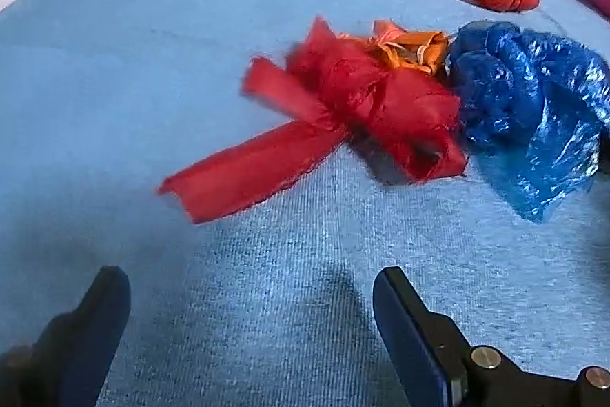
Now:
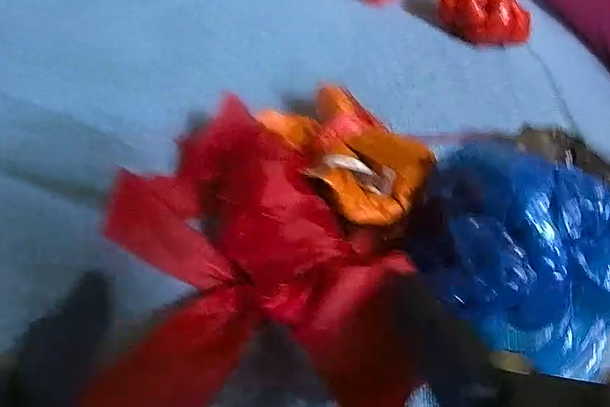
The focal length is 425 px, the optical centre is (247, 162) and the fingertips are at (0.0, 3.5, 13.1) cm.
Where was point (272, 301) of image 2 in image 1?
[356, 104]
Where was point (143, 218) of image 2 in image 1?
[268, 78]
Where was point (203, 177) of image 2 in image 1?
[305, 61]
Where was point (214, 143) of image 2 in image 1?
[308, 48]
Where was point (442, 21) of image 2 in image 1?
out of view
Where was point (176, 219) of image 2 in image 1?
[290, 83]
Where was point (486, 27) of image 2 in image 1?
out of view
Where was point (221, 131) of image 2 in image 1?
[313, 40]
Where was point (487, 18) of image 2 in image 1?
out of view
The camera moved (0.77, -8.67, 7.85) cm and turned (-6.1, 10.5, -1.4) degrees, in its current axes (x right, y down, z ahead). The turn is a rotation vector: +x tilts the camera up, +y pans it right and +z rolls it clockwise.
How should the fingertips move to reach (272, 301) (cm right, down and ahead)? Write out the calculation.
In image 1: (356, 104)
Lens distortion: small
Without the rotation = (356, 104) rotated by (6.1, -10.5, 1.4) degrees = (279, 61)
Parallax in y = 61 − 301 = -240 px
Pixels from centre = 61 − 162 = -101 px
Depth = (focal length × move down − pixels from centre × move ahead) / parallax = (425 × (-8.67) − (-101) × 7.85) / (-240) = (-3684.75 − (-792.85)) / (-240) = -2891.9 / (-240) = 12.0 cm
Right of the camera ≈ 0.8 cm
Down from the camera ≈ 4.1 cm
Offset = (right, down, depth) − fingertips = (0.8, 4.1, 12.0) − (0.0, 3.5, 13.1) = (0.8, 0.6, -1.1) cm
Would closing now pinch that exact spot? yes
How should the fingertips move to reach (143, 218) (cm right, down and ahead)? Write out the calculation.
In image 1: (268, 78)
Lens distortion: small
Without the rotation = (268, 78) rotated by (6.1, -10.5, 1.4) degrees = (192, 28)
Parallax in y = 28 − 218 = -190 px
Pixels from centre = 28 − 162 = -134 px
Depth = (focal length × move down − pixels from centre × move ahead) / parallax = (425 × (-8.67) − (-134) × 7.85) / (-190) = (-3684.75 − (-1051.9)) / (-190) = -2632.85 / (-190) = 13.9 cm
Right of the camera = (x − centre x) × depth / focal length = (143 − 247) × 13.9 / 425 = -3.4 cm
Down from the camera = (y − centre y) × depth / focal length = (218 − 162) × 13.9 / 425 = 1.8 cm
Offset = (right, down, depth) − fingertips = (-3.4, 1.8, 13.9) − (0.0, 3.5, 13.1) = (-3.4, -1.7, 0.8) cm
Would closing now pinch that exact spot? maybe
